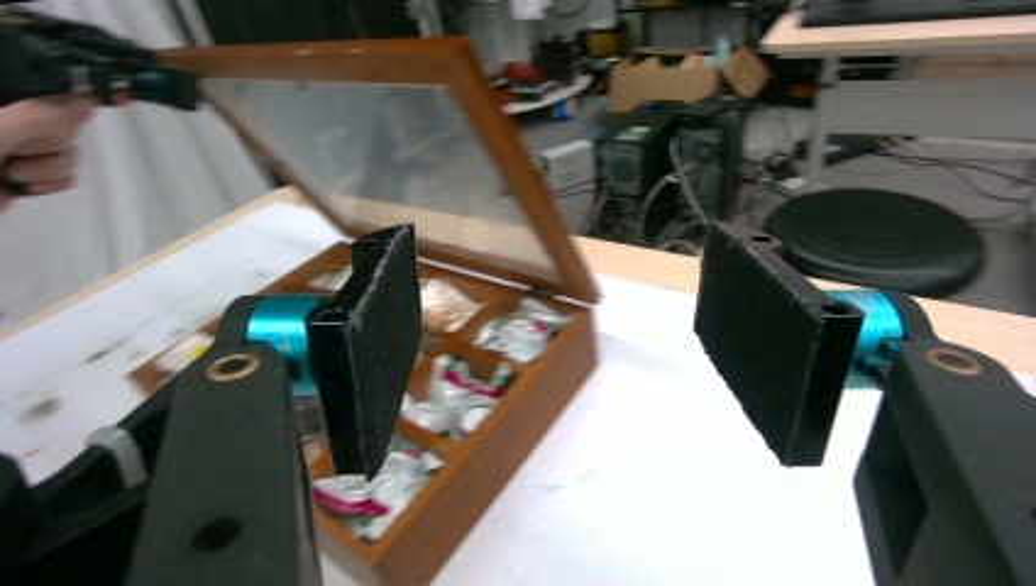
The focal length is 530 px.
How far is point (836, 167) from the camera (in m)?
1.939
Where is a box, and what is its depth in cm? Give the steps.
Pixel: (663, 74)
Opposite edges: (609, 82), (764, 64)
Size in the image = √((764 - 609)² + (82 - 64)²) = 156 px
Actual size ≈ 69.9 cm
Depth = focal length × actual size / size in the image = 530 × 69.9 / 156 = 237.5 cm
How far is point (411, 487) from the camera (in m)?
0.263
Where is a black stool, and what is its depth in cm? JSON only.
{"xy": [875, 238], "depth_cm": 82.4}
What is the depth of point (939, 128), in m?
1.395
